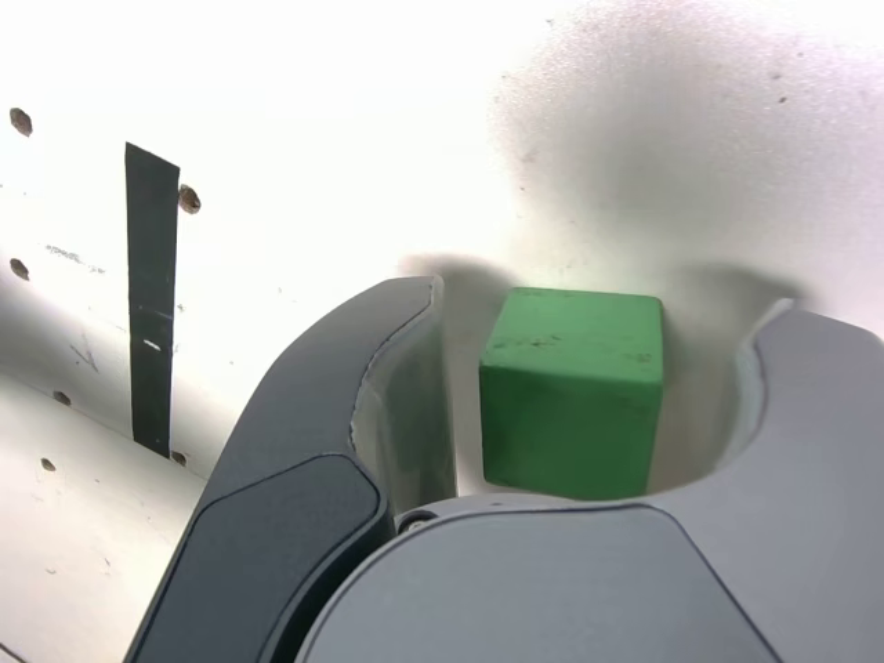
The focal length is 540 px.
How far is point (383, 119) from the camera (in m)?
0.14
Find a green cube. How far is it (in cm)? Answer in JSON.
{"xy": [572, 394], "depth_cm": 12.0}
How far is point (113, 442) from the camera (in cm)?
26.4
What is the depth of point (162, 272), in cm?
19.4
